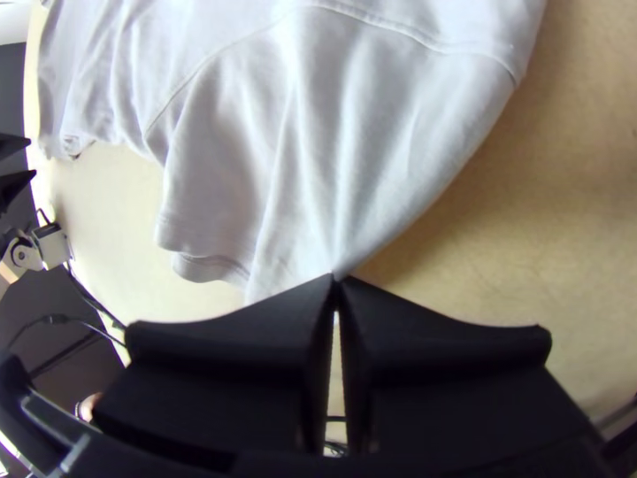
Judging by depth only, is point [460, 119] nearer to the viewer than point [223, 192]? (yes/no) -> yes
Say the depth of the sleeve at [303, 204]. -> Roughly 0.135 meters from the viewpoint.
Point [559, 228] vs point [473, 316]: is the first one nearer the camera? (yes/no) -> yes
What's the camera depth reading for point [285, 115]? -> It's about 0.124 meters away.
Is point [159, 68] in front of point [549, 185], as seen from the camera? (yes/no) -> no
